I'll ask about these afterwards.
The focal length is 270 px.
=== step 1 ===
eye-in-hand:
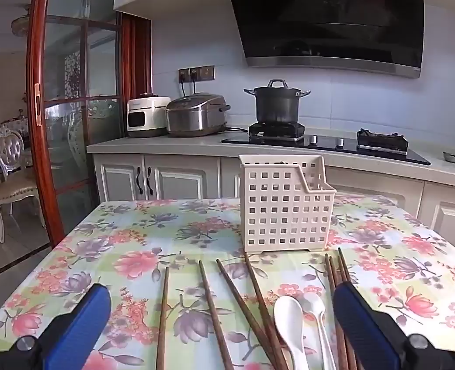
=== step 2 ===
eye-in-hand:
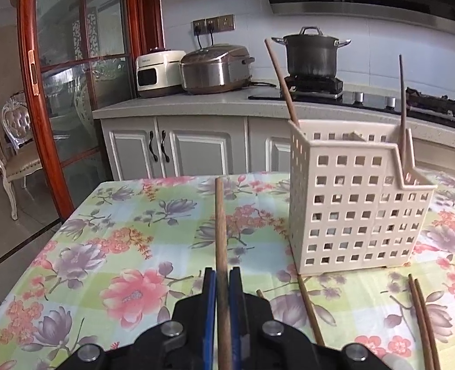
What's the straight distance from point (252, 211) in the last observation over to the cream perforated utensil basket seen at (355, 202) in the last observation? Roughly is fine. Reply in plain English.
distance from point (252, 211) in the last observation to the cream perforated utensil basket seen at (355, 202) in the last observation is roughly 0.20 m
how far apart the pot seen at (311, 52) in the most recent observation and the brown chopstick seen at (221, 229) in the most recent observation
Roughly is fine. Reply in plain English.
The estimated distance from the brown chopstick seen at (221, 229) in the most recent observation to the pot seen at (311, 52) in the most recent observation is 0.88 m.
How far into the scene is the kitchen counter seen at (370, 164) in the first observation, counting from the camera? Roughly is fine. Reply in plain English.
Measured from the camera, the kitchen counter seen at (370, 164) in the first observation is 0.77 m away.
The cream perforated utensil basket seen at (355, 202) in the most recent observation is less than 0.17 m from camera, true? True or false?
false
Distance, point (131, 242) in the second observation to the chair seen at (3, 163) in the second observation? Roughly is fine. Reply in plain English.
From point (131, 242) in the second observation to the chair seen at (3, 163) in the second observation it is 2.47 m.
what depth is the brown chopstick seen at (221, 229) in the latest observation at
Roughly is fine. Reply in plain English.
In camera coordinates, the brown chopstick seen at (221, 229) in the latest observation has a depth of 0.16 m.
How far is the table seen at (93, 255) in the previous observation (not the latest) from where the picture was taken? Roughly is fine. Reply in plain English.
The range from the camera to the table seen at (93, 255) in the previous observation (not the latest) is 0.42 m.
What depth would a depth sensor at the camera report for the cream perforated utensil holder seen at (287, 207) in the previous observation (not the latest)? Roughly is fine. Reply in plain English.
Relative to the camera, the cream perforated utensil holder seen at (287, 207) in the previous observation (not the latest) sits at a depth of 0.40 m.
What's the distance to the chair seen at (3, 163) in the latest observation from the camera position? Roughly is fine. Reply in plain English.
From the lens, the chair seen at (3, 163) in the latest observation is about 1.85 m away.
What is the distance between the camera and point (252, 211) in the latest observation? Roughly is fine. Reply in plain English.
The scene depth at point (252, 211) in the latest observation is 0.40 m.
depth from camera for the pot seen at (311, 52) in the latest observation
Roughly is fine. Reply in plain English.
In camera coordinates, the pot seen at (311, 52) in the latest observation has a depth of 0.83 m.
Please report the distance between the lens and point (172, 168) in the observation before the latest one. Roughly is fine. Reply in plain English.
The z-distance from the camera to point (172, 168) in the observation before the latest one is 1.13 m.
